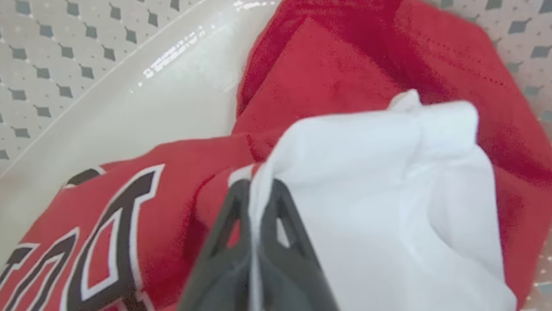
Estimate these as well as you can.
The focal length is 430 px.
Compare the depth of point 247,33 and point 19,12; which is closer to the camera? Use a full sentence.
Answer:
When point 247,33 and point 19,12 are compared by distance to the camera, the closer is point 19,12.
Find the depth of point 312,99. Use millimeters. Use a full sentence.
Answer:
The photo places point 312,99 at a depth of 198 millimetres.
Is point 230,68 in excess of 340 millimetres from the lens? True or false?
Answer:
false
